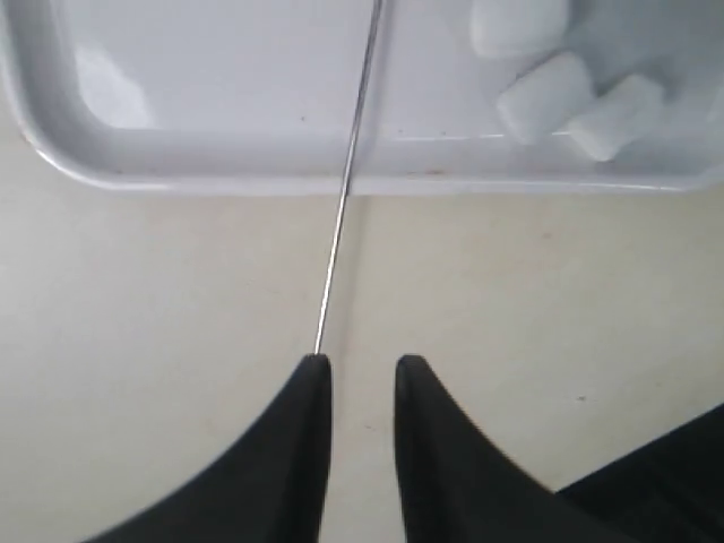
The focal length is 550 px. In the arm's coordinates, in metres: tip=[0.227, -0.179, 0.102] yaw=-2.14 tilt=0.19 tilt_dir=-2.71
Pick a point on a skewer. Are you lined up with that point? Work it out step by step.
Skewer: pixel (345, 191)
Spot straight below the gripper: (320, 209)
Error right in the picture ≈ 0.009 m
Error up in the picture ≈ 0.008 m
Picture right, in the arm's axes = (cos(yaw), sin(yaw)) = (cos(-2.14), sin(-2.14)) = (-0.539, -0.842)
Picture up, in the arm's axes = (-sin(yaw), cos(yaw)) = (0.842, -0.539)
Move = error right × picture right + error up × picture up = 0.009 × (-0.539, -0.842) + 0.008 × (0.842, -0.539) = (0.002, -0.012) m
Goal = tip + move = (0.227, -0.179) + (0.002, -0.012) = (0.229, -0.191) m
Length of the move = √(0.002² + (-0.012)²) = 0.012 m
Lined up (within 0.02 m)? 0.012 < 0.02, so yes
